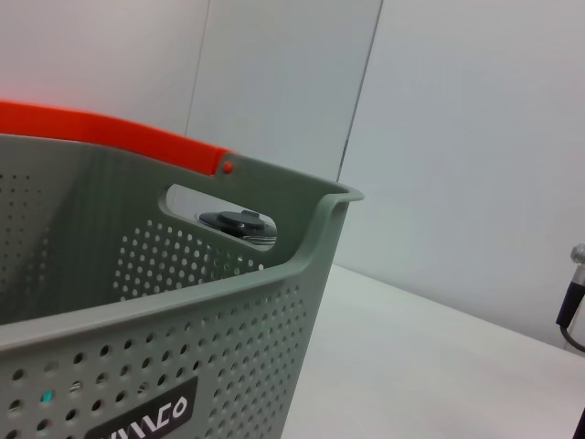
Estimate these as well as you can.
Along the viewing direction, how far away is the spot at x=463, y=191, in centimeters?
approximately 82 centimeters
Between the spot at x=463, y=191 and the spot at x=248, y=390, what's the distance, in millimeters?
approximately 616 millimeters
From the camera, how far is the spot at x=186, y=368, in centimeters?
approximately 23 centimeters
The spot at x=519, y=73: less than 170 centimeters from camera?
yep
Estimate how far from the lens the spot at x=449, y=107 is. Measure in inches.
approximately 32 inches
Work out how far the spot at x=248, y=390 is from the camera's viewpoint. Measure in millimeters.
approximately 288 millimeters
